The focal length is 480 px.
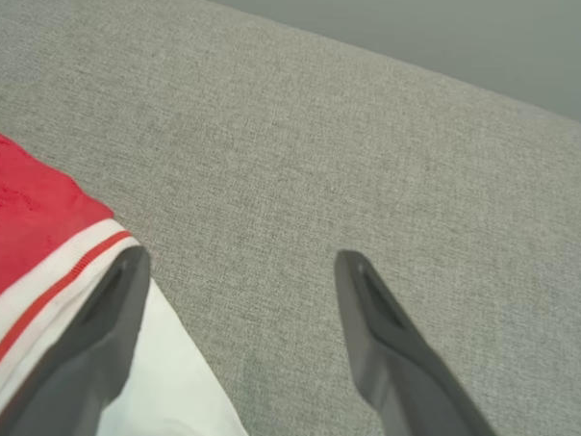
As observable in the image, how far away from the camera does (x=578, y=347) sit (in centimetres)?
22.4

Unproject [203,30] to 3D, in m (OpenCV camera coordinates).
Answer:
(-0.049, -0.106, 0.262)

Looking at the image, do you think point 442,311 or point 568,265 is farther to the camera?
point 568,265

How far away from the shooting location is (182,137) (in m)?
0.215

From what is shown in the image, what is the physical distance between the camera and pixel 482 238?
0.238 m

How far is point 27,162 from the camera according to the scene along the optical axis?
0.576ft

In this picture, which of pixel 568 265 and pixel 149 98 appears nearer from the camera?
pixel 149 98

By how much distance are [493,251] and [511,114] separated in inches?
4.37

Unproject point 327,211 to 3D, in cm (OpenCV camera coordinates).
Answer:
(1.6, -0.3, 21.7)

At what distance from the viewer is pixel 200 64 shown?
24.5 centimetres

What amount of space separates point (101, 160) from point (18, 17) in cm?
10.3

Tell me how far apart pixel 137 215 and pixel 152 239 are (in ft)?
0.042

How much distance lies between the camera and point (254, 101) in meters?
0.241

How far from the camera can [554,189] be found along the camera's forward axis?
0.892 ft

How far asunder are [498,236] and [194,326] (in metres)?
0.154

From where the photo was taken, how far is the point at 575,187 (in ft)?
0.915

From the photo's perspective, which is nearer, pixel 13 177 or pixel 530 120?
pixel 13 177

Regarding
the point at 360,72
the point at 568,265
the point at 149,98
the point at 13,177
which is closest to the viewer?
the point at 13,177

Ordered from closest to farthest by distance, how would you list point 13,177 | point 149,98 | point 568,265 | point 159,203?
point 13,177 < point 159,203 < point 149,98 < point 568,265

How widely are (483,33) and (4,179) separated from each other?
0.418 m

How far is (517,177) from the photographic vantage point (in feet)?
0.877

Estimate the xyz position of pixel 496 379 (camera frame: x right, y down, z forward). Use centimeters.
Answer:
(8.2, 6.5, 20.2)

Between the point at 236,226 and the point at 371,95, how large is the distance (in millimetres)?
122
